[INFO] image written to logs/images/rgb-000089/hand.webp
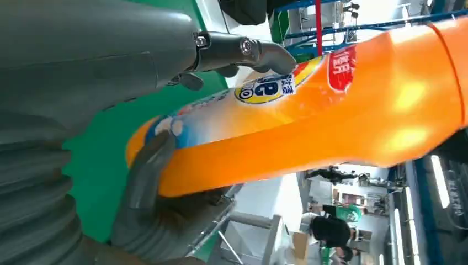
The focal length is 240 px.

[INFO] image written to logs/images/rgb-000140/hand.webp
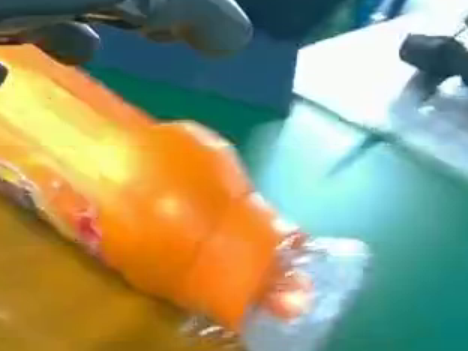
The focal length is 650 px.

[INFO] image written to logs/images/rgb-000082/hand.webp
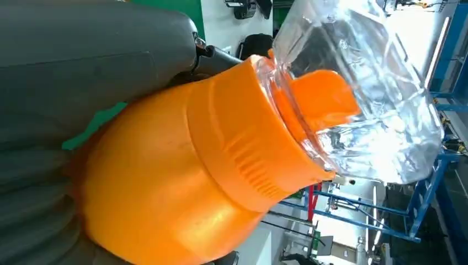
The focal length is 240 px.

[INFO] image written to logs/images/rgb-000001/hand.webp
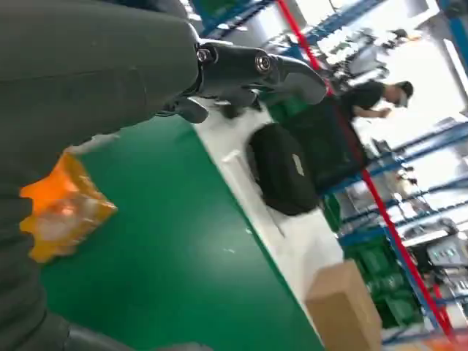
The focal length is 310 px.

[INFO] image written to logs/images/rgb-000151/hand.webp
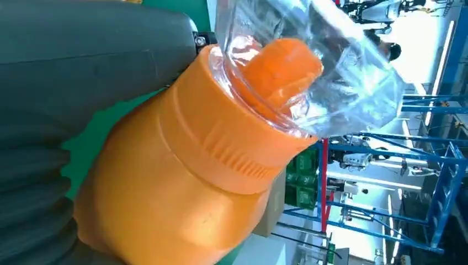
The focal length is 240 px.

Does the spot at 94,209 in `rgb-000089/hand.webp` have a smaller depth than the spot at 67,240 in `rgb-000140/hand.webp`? no
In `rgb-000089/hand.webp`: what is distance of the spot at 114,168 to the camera about 416 millimeters
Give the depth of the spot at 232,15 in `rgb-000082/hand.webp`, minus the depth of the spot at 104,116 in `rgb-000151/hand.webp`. 416 millimeters
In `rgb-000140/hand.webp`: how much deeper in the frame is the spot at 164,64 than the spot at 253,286 about 258 millimeters
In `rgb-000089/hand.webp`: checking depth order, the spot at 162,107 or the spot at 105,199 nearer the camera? the spot at 105,199
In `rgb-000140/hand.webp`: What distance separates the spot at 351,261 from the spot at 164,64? about 295 millimeters
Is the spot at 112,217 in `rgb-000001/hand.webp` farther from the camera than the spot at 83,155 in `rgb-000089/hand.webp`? yes
